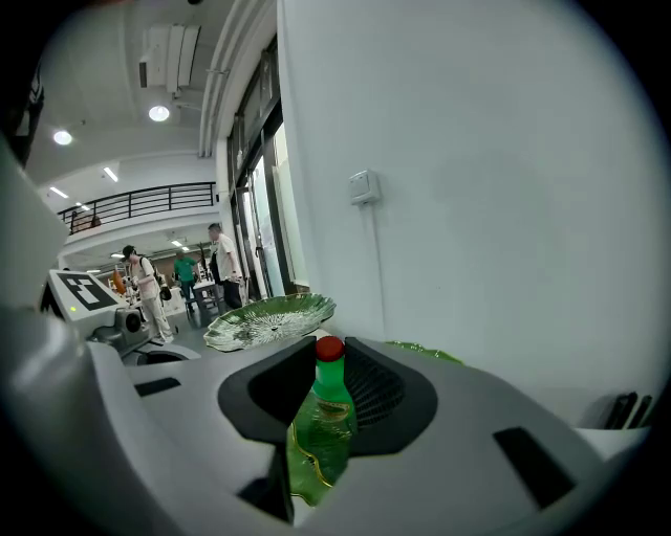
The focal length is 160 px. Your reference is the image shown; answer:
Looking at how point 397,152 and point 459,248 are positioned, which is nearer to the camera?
point 459,248

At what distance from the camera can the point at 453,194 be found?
0.278 metres

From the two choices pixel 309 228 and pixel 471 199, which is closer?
pixel 471 199

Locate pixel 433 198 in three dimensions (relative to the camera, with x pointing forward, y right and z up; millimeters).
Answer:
(313, 232, 149)

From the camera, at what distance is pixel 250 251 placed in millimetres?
2819

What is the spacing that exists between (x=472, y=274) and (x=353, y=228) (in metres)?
0.355

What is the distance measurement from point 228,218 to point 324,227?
3974mm

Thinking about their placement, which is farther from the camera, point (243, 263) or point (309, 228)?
point (243, 263)

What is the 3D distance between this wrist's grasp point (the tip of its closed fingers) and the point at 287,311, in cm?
16.2

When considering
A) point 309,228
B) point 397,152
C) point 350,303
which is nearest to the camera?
point 397,152

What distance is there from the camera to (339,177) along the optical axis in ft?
1.651

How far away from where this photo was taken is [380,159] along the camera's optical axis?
38.6cm

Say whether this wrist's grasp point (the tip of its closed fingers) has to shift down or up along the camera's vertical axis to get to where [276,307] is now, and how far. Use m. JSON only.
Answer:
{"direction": "down", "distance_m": 0.024}

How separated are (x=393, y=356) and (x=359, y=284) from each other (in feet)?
1.527

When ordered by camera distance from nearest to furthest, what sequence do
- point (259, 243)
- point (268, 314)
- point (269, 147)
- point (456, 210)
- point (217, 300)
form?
point (268, 314)
point (456, 210)
point (269, 147)
point (259, 243)
point (217, 300)

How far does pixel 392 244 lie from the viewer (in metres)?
0.420

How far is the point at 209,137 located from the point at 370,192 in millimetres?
5403

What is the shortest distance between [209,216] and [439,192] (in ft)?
17.395

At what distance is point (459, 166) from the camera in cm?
25.2

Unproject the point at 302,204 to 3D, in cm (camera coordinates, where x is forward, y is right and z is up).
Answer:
(66.0, -13.1, 25.5)

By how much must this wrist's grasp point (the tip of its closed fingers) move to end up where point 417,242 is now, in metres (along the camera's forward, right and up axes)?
(0.259, 0.220, 0.105)

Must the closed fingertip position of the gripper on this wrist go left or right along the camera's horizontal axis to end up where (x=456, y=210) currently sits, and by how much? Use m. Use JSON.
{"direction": "right", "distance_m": 0.275}

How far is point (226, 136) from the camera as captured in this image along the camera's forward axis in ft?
10.337

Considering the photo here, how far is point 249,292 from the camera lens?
357.4cm

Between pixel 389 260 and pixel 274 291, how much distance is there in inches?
80.84

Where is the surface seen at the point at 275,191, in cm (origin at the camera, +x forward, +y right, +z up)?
(155.1, -61.2, 77.1)

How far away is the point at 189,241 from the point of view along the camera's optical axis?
11.832ft
